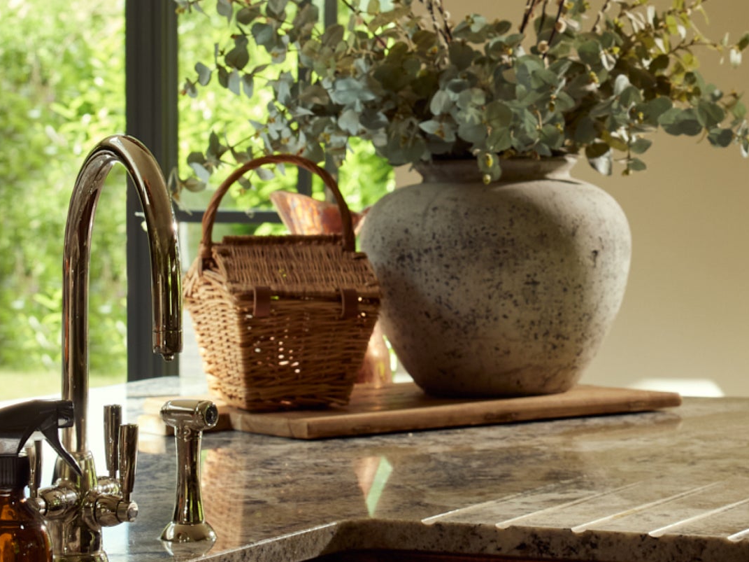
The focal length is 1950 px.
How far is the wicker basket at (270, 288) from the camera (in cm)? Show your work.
Edge pixels: (281, 153), (281, 409)
Actual size: about 33.0 cm
Size in pixels = 409 - 153 = 256 px
Distance = focal length * actual size / size in pixels = 1950 * 33.0 / 256 = 251.4 cm
